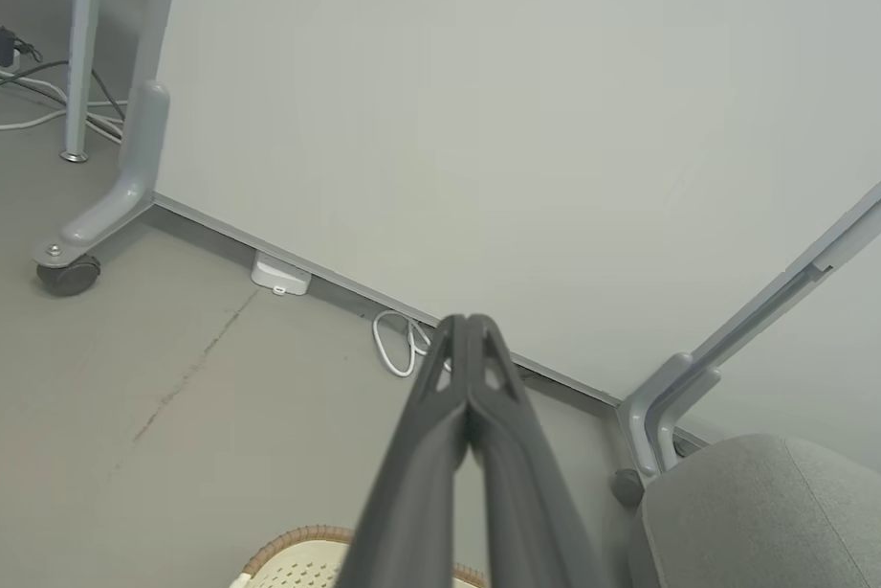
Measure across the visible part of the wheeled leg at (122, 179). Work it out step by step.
Actual span ≈ 28.4 cm
Edge pixels: (50, 290), (168, 112)
Span in pixels = √((168 - 50)² + (290 - 112)²) = 214 px
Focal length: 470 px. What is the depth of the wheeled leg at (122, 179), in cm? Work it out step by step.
Distance = focal length × actual span / span in pixels = 470 × 28.4 / 214 = 62.4 cm
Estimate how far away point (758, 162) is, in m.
0.670
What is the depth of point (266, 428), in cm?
60.8
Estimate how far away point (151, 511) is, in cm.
47.2
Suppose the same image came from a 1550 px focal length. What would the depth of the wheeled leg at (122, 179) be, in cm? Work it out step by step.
Distance = focal length × actual span / span in pixels = 1550 × 28.4 / 214 = 205.7 cm
